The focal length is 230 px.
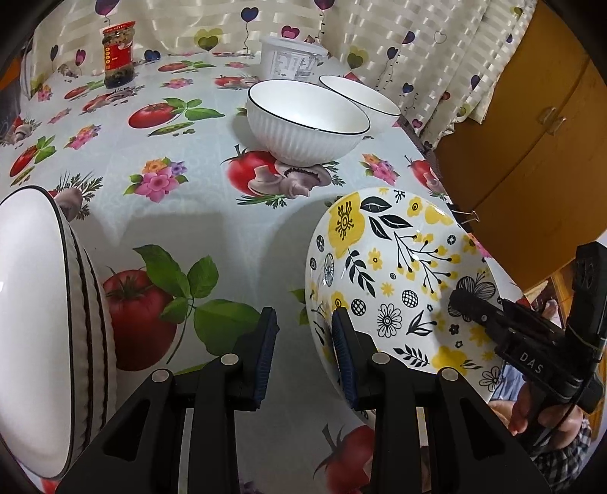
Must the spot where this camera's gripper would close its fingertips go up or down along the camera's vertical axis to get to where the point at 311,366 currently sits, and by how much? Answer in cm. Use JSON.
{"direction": "down", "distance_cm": 3.5}

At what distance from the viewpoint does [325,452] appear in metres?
0.107

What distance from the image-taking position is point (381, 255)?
0.585ft

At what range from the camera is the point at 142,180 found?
16.5 cm

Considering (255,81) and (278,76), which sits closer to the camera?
(278,76)

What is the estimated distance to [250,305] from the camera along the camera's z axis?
145 mm

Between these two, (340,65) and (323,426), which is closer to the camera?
(323,426)

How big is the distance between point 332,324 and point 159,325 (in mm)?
104

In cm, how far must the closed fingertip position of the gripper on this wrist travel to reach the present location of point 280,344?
2.6

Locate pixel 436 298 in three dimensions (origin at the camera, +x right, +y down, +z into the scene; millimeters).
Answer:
(117, 38, 176)

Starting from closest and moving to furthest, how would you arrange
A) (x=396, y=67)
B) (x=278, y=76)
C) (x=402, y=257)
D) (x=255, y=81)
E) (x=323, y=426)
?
1. (x=323, y=426)
2. (x=402, y=257)
3. (x=278, y=76)
4. (x=255, y=81)
5. (x=396, y=67)

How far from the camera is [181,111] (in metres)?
0.229

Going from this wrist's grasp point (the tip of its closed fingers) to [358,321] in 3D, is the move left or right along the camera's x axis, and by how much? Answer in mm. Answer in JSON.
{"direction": "right", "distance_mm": 38}

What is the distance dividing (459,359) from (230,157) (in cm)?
27.2

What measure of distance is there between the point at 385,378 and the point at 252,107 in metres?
0.201

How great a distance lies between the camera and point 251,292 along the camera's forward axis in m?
0.149

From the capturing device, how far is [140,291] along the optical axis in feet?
0.412

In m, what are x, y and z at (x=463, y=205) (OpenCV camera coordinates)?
(0.685, -0.210, 0.802)

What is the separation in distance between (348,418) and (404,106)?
979mm

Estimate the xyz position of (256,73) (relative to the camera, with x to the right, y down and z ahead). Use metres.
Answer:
(-0.089, -0.355, 0.351)

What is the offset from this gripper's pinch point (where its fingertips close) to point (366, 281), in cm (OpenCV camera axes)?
(4.8, -1.5, 3.6)

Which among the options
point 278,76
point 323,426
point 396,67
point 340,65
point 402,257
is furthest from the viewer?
point 396,67

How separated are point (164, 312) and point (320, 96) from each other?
0.258 meters

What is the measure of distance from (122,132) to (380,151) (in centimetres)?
34.2

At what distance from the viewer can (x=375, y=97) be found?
0.929ft

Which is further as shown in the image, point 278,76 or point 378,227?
point 278,76

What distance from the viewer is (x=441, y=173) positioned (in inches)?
33.61
